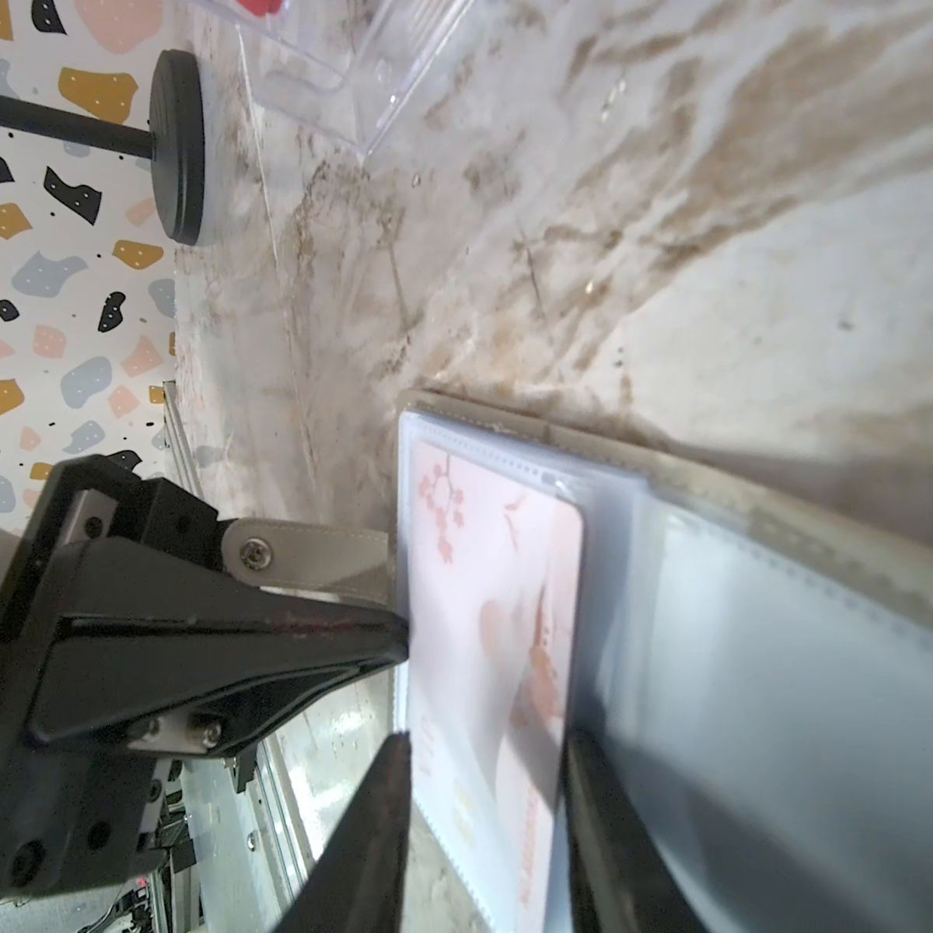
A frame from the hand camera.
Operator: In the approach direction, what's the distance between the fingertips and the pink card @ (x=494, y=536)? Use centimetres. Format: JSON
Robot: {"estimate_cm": 2.7}
